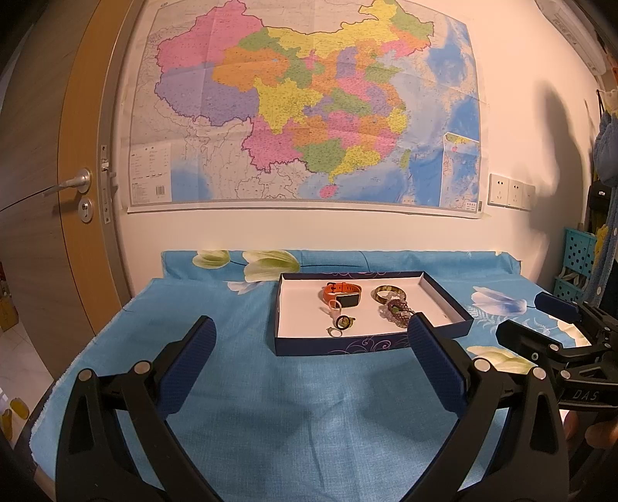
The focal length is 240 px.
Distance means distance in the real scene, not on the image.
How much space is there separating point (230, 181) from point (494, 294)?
0.64 m

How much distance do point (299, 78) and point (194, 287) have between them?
0.48 metres

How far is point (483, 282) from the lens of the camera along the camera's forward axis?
467 millimetres

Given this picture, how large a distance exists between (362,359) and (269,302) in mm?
188

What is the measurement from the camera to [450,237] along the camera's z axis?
54.1 cm

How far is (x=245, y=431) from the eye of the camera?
0.551ft

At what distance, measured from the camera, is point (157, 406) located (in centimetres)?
5.1

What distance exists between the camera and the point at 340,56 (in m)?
0.39

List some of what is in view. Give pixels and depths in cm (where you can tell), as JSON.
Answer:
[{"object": "green bangle", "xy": [389, 292]}, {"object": "dark ring", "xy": [343, 321]}, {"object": "orange smartwatch", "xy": [343, 294]}, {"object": "teal basket", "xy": [578, 262]}, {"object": "purple bead bracelet", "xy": [398, 311]}, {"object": "table cloth", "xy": [289, 405], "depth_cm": 20.6}]

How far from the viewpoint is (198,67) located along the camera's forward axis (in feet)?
1.24

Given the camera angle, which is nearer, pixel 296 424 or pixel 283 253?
pixel 296 424

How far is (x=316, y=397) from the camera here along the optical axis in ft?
0.71

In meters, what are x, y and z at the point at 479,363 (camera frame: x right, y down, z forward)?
(0.059, 0.040, 0.061)

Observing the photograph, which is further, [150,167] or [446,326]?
[150,167]

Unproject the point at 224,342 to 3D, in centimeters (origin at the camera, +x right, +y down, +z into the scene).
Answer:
(-11.7, 12.7, 28.9)

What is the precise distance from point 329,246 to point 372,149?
23.4cm

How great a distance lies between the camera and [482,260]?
54.5cm
